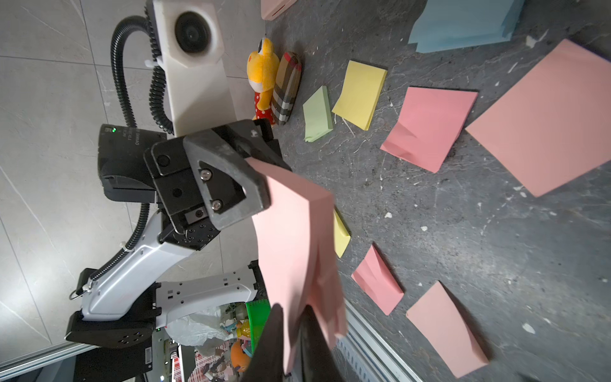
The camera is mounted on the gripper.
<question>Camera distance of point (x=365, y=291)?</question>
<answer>370 mm</answer>
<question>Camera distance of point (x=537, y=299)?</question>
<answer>185 mm</answer>
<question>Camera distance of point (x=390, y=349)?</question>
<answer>344 mm</answer>
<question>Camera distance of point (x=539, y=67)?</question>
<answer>167 mm</answer>
